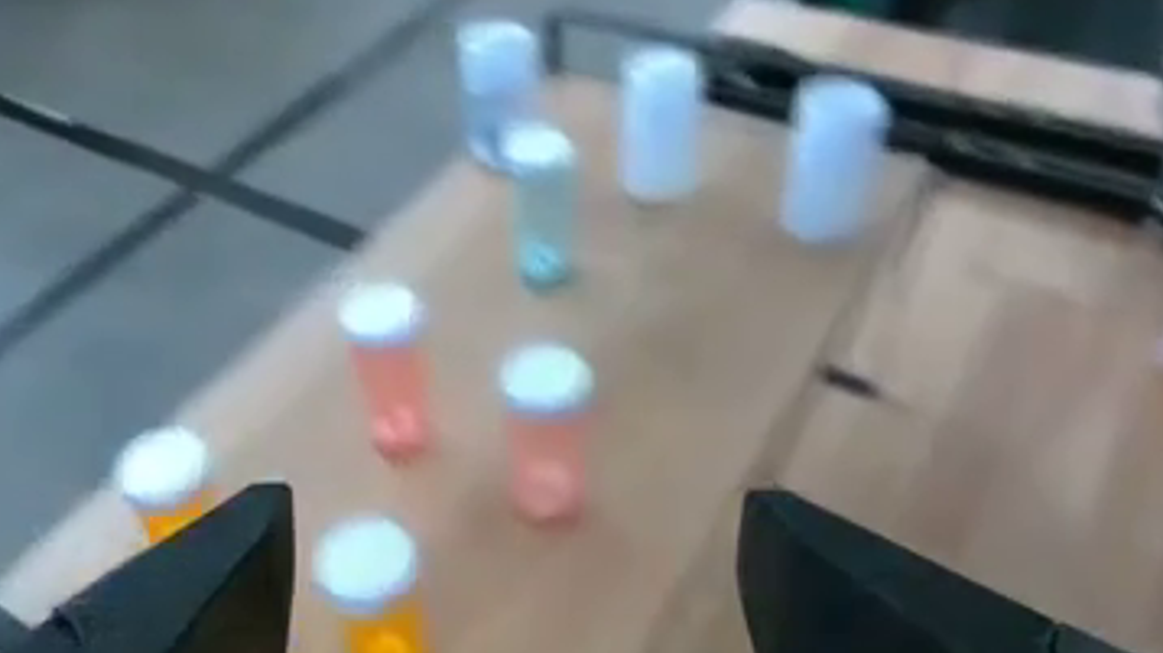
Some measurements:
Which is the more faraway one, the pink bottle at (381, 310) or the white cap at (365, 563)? The pink bottle, I'd say.
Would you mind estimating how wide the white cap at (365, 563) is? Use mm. 27 mm, roughly.
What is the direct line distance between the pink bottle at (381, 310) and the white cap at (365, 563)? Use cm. Looks like 9.9 cm.
